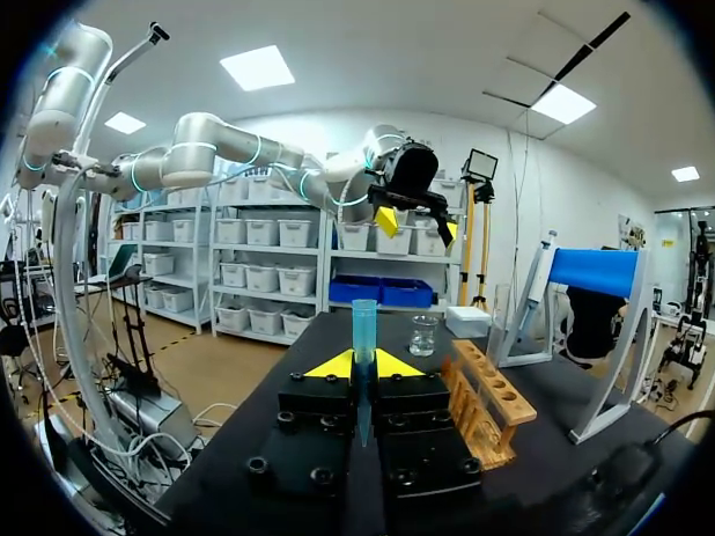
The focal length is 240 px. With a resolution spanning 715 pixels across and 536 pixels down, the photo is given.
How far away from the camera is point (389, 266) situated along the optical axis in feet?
8.247

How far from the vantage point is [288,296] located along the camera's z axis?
204.9 centimetres

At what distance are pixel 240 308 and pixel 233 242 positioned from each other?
0.694m

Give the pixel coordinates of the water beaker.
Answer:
[425, 333]

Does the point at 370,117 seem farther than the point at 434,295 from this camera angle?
Yes

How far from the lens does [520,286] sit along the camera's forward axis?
2.385 meters

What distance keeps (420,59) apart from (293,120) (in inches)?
65.13

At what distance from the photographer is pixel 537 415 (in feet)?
0.828

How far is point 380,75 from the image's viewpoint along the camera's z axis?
1.765 meters

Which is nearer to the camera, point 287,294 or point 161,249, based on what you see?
point 287,294

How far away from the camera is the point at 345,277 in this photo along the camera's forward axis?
245.6 centimetres

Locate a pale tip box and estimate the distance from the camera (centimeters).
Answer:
(467, 321), 63.2 centimeters

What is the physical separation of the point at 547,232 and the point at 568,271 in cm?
284.2

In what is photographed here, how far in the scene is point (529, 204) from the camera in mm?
2315

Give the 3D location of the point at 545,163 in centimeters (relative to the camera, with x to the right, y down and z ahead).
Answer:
(242.7, -134.6, 224.6)

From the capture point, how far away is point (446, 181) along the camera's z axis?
1.844 metres

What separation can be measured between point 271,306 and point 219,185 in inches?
52.57

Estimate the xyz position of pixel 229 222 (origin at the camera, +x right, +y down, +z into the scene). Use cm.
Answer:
(-121.2, -42.1, 205.8)

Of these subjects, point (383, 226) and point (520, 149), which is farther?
point (520, 149)
